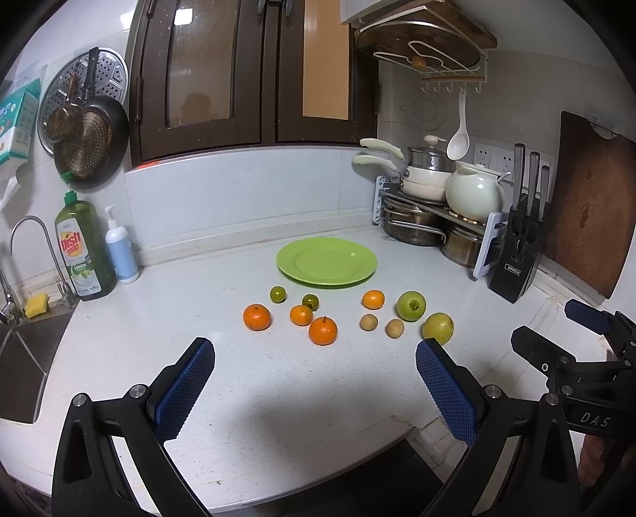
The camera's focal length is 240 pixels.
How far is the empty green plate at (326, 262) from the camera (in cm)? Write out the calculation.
Real size ≈ 22.0 cm
Edge pixels: (276, 262), (377, 262)
Apparent size = 377 - 276 = 101 px
Distance from the camera = focal length × real size / apparent size = 240 × 22.0 / 101 = 52.3 cm
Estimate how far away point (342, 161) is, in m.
0.66
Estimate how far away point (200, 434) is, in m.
0.20
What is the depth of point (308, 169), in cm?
63.3
